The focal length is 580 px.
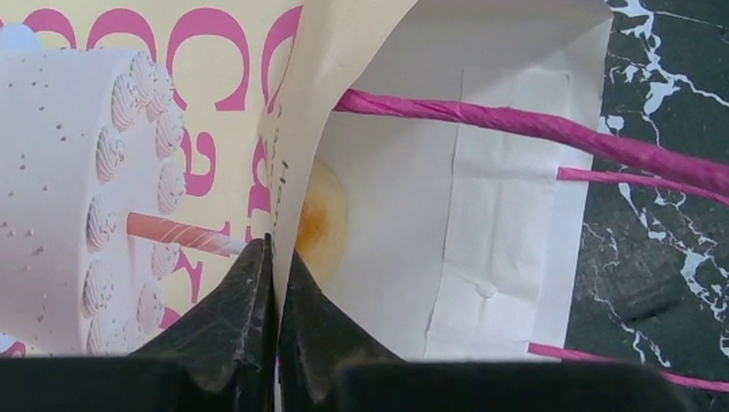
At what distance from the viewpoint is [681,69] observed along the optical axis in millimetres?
304

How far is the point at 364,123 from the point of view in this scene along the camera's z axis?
249 mm

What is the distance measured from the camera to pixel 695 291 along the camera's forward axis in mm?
309

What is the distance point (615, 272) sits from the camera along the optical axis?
0.311 meters

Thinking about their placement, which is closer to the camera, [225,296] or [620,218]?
[225,296]

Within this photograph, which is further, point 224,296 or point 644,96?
point 644,96

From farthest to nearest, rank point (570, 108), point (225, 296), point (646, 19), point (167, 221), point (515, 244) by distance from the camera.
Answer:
point (646, 19), point (515, 244), point (570, 108), point (167, 221), point (225, 296)

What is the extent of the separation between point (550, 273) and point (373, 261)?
0.075 m

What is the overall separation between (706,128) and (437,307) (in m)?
0.163

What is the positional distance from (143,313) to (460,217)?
0.148 m

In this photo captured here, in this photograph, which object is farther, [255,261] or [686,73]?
[686,73]

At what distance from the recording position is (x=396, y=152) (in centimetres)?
25.4

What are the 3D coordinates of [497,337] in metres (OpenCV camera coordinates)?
(0.055, 0.056, 0.260)

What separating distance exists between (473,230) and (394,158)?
0.046m

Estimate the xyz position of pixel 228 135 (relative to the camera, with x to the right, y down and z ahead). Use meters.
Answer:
(-0.037, -0.019, 0.155)

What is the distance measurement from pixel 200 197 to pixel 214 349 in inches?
3.35

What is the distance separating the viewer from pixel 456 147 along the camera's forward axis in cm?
25.3

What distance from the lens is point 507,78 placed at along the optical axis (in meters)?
0.234

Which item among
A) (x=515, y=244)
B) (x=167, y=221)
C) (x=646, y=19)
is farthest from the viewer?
(x=646, y=19)

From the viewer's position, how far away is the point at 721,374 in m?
0.311

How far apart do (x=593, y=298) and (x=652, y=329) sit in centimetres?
3.1

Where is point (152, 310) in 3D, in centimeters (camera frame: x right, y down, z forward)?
(-5.8, 2.9, 15.5)

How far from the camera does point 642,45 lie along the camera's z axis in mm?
304
